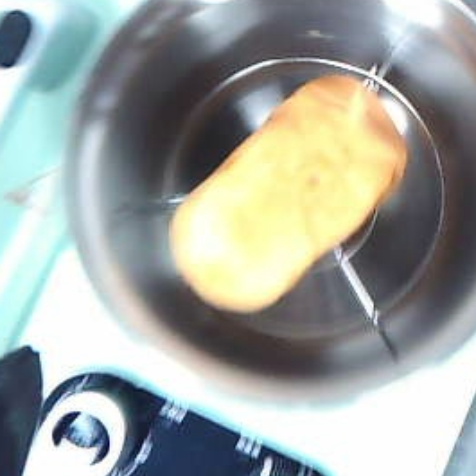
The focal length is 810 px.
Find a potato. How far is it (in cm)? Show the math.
Pixel: (288, 189)
Opposite edges: (195, 290), (380, 105)
Size in the image = √((380 − 195)² + (290 − 105)²) = 262 px
Physical size ≈ 8.8 cm
Depth = focal length × physical size ÷ size in the image = 810 × 8.8 ÷ 262 = 27.2 cm
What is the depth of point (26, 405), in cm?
11.6
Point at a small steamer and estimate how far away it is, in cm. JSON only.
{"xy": [469, 106], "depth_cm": 26.3}
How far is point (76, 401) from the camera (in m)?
0.31
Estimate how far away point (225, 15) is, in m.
0.27
